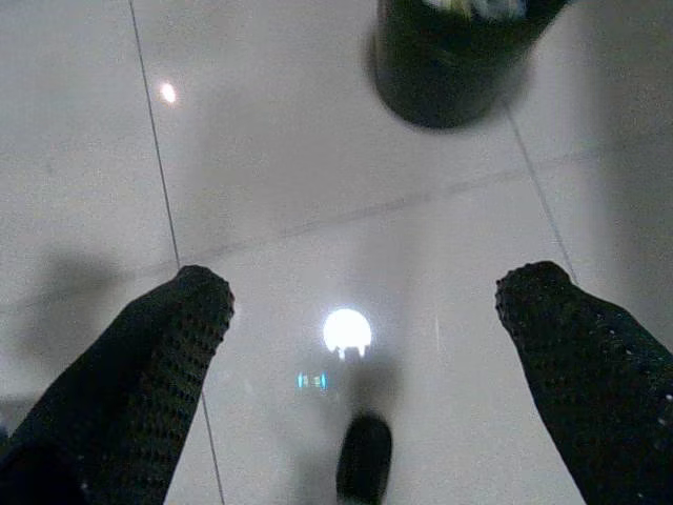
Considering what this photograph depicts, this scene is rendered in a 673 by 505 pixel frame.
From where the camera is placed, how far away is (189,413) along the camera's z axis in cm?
8.1

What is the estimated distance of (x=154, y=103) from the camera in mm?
706

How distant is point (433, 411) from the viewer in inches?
23.18

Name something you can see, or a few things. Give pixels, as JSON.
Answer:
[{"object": "bin", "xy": [442, 74]}]

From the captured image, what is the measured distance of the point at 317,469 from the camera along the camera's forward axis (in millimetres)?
578

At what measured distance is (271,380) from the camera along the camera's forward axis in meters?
0.606

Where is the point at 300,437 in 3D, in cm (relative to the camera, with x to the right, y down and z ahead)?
(-4.9, 26.2, 58.8)

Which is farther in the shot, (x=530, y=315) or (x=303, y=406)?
(x=303, y=406)

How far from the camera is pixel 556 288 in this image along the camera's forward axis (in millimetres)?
84

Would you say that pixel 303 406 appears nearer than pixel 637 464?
No

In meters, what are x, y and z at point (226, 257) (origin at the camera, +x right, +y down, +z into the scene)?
(-0.165, 0.015, 0.646)

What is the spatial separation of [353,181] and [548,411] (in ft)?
1.957

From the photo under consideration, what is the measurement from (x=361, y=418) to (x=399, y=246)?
0.250 meters

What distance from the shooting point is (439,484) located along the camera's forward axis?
22.39 inches

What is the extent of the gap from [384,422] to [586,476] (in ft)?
1.816

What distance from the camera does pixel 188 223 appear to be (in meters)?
0.658

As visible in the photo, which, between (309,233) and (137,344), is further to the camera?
(309,233)

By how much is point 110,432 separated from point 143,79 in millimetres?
785
